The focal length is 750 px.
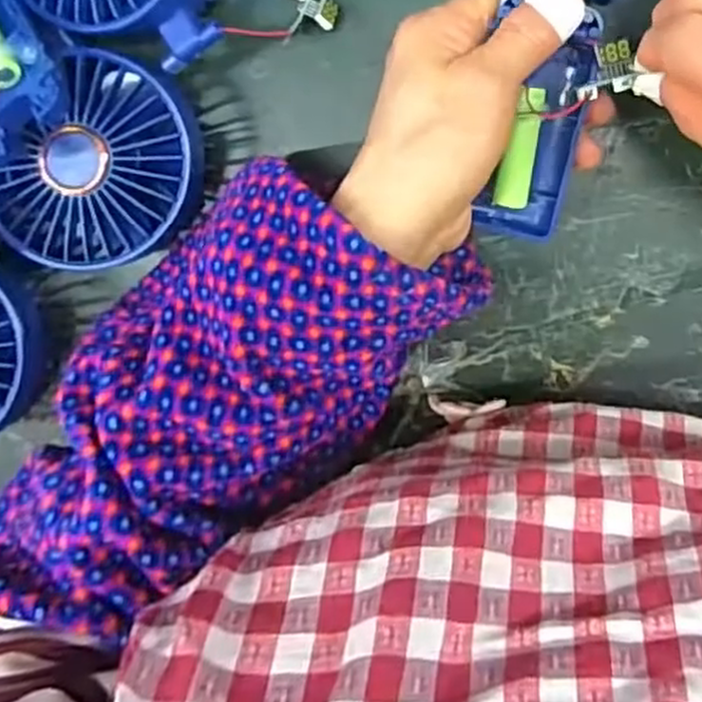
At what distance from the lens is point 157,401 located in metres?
0.282

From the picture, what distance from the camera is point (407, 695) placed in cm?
21.2

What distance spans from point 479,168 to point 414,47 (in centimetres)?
4.9

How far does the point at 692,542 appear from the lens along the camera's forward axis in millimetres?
222

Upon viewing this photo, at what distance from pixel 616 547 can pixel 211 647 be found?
4.46 inches

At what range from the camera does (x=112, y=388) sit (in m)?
0.296

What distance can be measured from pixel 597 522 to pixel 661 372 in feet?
0.406

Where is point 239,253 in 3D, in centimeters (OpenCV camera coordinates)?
(-3.6, -3.6, 26.7)

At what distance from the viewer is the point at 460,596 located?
0.225 m

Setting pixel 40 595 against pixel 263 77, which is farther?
pixel 263 77

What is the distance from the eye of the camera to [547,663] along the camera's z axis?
0.682 feet

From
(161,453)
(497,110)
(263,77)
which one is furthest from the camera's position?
(263,77)

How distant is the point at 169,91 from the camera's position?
307mm

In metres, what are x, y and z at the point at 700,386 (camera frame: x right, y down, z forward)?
(0.160, 0.016, 0.332)

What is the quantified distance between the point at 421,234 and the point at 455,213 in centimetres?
1.5

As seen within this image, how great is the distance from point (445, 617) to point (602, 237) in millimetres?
178

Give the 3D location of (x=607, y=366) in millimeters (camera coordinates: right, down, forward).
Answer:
(118, 6, 339)

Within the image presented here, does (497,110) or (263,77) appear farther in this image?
(263,77)

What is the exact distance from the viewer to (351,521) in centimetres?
24.7

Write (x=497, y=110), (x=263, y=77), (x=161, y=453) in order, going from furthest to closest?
(x=263, y=77)
(x=161, y=453)
(x=497, y=110)

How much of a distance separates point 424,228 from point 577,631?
12.8cm

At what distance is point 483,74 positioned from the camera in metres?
0.238
